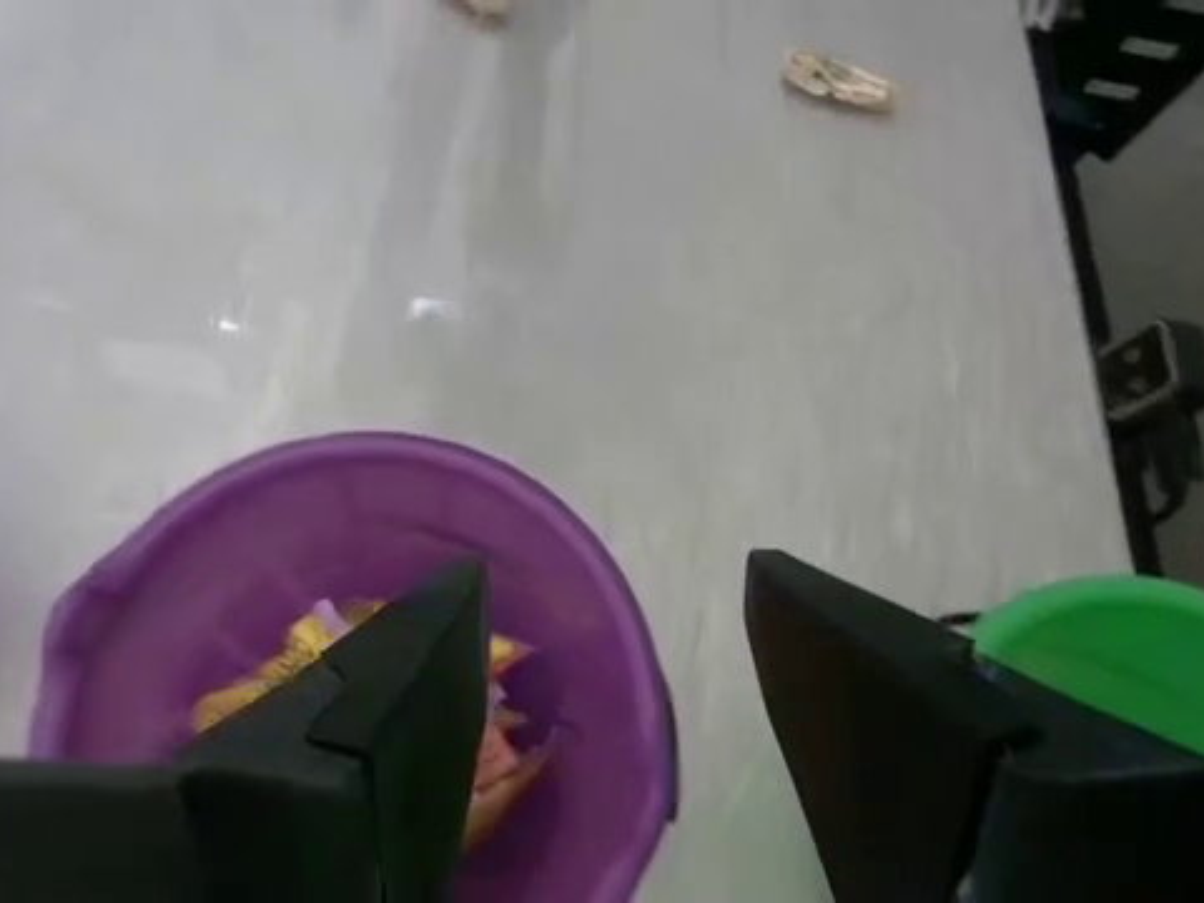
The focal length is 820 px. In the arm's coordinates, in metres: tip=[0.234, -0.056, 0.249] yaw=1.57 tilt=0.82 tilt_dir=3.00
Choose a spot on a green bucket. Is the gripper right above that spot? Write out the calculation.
Green bucket: pixel (1140, 643)
Where the gripper would land: (475, 777)
Gap right in the image ≈ 0.208 m
Gap up in the image ≈ 0.032 m
Image right, in the arm's axes = (cos(yaw), sin(yaw)) = (cos(1.57), sin(1.57)) = (0.001, 1.000)
Image up, in the arm's axes = (-sin(yaw), cos(yaw)) = (-1.000, 0.001)
Move = gap right * image right + gap up * image up = 0.208 * (0.001, 1.000) + 0.032 * (-1.000, 0.001) = (-0.032, 0.208) m
New position = tip + move = (0.234, -0.056) + (-0.032, 0.208) = (0.202, 0.152) m
Distance to move = sqrt((-0.032)^2 + 0.208^2) = 0.210 m
Lined up (within 0.02 m)? 0.210 >= 0.02, so no
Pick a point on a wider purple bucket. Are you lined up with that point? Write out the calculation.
Wider purple bucket: pixel (337, 515)
Where the gripper would land: (475, 777)
Gap right in the image ≈ -0.056 m
Gap up in the image ≈ 0.071 m
Image right, in the arm's axes = (cos(yaw), sin(yaw)) = (cos(1.57), sin(1.57)) = (0.001, 1.000)
Image up, in the arm's axes = (-sin(yaw), cos(yaw)) = (-1.000, 0.001)
Move = gap right * image right + gap up * image up = -0.056 * (0.001, 1.000) + 0.071 * (-1.000, 0.001) = (-0.071, -0.056) m
New position = tip + move = (0.234, -0.056) + (-0.071, -0.056) = (0.163, -0.112) m
Distance to move = sqrt((-0.071)^2 + (-0.056)^2) = 0.090 m
Lined up (within 0.02 m)? 0.090 >= 0.02, so no
